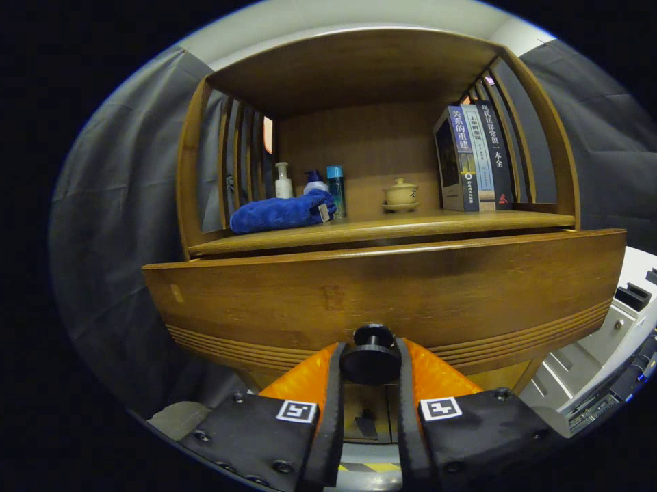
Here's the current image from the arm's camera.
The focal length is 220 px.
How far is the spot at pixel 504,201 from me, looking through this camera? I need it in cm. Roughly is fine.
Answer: 36 cm
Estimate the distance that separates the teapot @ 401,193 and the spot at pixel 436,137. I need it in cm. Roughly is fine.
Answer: 24 cm
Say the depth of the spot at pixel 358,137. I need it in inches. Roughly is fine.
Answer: 26 in
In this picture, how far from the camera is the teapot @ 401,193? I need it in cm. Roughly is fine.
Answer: 57 cm
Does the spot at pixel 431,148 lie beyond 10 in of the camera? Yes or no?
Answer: yes
